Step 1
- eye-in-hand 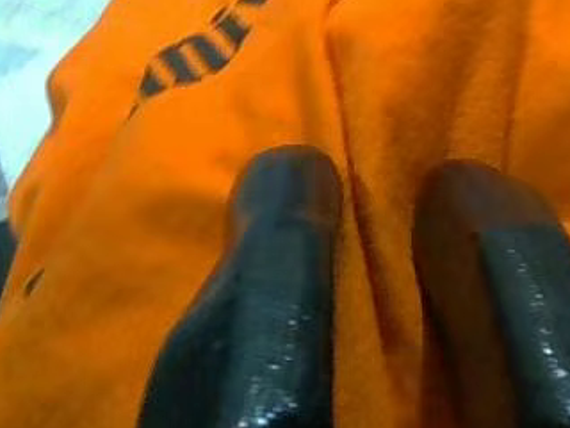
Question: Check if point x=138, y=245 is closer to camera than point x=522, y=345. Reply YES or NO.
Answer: NO

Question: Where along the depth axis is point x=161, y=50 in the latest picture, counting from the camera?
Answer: 160 millimeters

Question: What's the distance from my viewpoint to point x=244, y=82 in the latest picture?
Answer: 124 millimeters

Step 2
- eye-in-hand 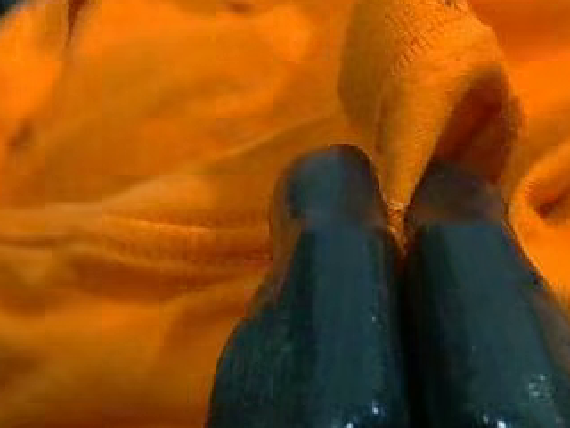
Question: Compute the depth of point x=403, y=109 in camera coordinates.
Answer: 87 millimeters

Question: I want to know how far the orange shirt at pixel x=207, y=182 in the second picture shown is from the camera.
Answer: 126 millimeters

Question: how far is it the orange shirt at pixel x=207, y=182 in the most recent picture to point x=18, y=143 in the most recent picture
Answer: 57 millimeters

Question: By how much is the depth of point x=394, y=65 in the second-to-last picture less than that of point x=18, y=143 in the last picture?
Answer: 57 millimeters

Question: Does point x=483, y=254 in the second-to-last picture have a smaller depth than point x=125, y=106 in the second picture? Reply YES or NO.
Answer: YES

